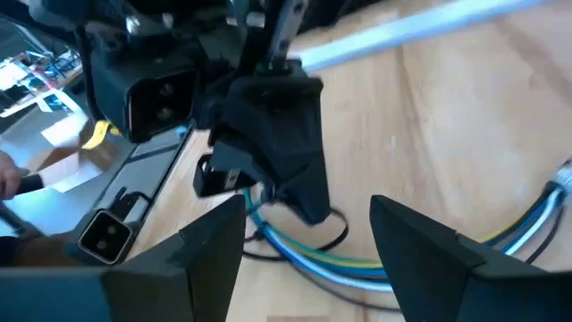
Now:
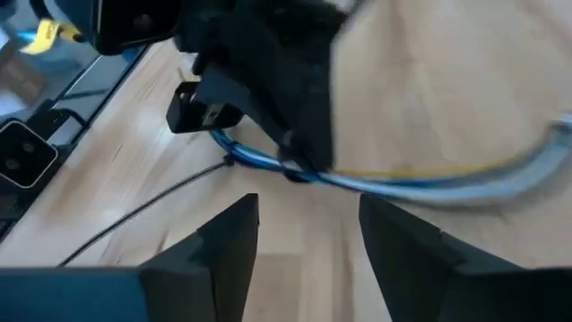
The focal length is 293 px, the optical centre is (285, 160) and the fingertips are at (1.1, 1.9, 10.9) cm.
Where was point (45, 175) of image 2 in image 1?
[123, 251]
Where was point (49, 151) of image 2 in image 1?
[126, 231]
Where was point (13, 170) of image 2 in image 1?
[102, 249]
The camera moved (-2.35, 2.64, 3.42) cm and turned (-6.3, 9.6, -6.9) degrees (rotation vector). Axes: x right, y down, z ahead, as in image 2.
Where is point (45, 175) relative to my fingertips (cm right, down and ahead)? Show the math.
Same point in image 1: (123, 251)
Lens distortion: small
Without the rotation = (123, 251) rotated by (6.3, -9.6, 6.9) degrees = (48, 201)
Disparity in y = 201 - 175 = 26 px
Pixels from centre = 201 - 160 = 41 px
Depth = (focal length * move down - pixels from centre * move ahead) / disparity = (293 * 2.64 - 41 * 3.42) / 26 = (773.52 - 140.22) / 26 = 633.3 / 26 = 24.4 cm
Right of the camera ~ -20.3 cm
Down from the camera ~ 1.3 cm
Offset = (right, down, depth) - fingertips = (-20.3, 1.3, 24.4) - (1.1, 1.9, 10.9) = (-21.4, -0.6, 13.5) cm
Between the fingers? no
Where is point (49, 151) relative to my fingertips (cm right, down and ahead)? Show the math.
Same point in image 1: (126, 231)
Lens distortion: small
Without the rotation = (126, 231) rotated by (6.3, -9.6, 6.9) degrees = (53, 179)
Disparity in y = 179 - 151 = 28 px
Pixels from centre = 179 - 160 = 19 px
Depth = (focal length * move down - pixels from centre * move ahead) / disparity = (293 * 2.64 - 19 * 3.42) / 28 = (773.52 - 64.98) / 28 = 708.54 / 28 = 25.3 cm
Right of the camera ~ -20.7 cm
Down from the camera ~ -0.8 cm
Offset = (right, down, depth) - fingertips = (-20.7, -0.8, 25.3) - (1.1, 1.9, 10.9) = (-21.8, -2.7, 14.4) cm
Between the fingers? no
